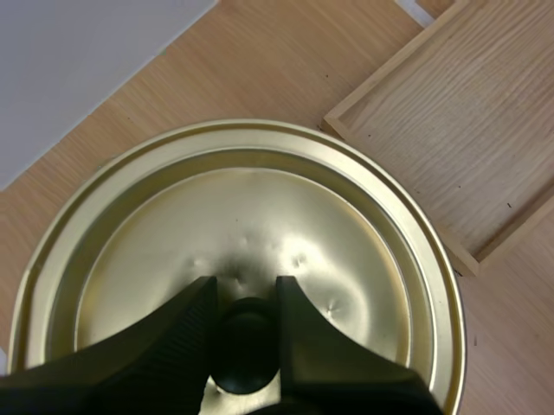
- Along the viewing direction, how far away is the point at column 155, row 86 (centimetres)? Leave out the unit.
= 28.9
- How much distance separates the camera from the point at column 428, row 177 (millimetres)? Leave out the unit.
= 257
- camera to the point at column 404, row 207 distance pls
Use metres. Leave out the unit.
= 0.135
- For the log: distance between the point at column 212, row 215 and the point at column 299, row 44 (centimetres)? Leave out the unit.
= 20.5
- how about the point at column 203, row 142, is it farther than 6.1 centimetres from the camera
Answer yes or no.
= Yes
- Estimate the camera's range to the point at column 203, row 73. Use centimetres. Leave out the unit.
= 28.7
